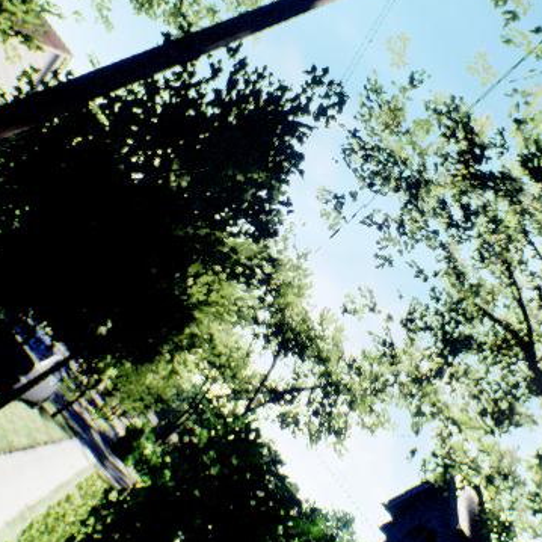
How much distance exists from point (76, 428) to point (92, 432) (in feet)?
16.8

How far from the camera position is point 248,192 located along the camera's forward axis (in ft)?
21.6

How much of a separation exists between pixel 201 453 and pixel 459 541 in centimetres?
1365

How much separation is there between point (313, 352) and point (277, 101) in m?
36.0

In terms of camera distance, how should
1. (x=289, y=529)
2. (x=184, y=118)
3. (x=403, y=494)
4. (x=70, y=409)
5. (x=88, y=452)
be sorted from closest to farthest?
(x=289, y=529) < (x=184, y=118) < (x=403, y=494) < (x=88, y=452) < (x=70, y=409)

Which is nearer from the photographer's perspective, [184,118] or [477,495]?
[184,118]

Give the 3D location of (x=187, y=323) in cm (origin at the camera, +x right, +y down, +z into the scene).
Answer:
(-191, 116, 1230)

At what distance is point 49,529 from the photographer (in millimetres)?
10876

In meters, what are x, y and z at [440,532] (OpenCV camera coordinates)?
(5.79, 8.59, 16.88)

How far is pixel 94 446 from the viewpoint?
84.7 feet

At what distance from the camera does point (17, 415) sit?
47.1 ft

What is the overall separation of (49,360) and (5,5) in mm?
10383

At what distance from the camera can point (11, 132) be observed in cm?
371

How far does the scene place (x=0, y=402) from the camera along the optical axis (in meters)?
12.0

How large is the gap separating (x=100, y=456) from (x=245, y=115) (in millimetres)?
23272

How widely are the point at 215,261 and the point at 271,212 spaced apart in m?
1.45

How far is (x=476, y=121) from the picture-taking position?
32.7 feet

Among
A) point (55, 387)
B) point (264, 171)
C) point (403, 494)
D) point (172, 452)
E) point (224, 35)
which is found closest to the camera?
point (224, 35)

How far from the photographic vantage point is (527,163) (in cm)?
763

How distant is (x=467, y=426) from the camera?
12007 millimetres

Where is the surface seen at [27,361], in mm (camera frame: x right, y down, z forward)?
(-6109, 2161, 13704)

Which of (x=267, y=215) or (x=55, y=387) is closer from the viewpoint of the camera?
(x=267, y=215)

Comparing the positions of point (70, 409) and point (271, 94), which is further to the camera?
point (70, 409)
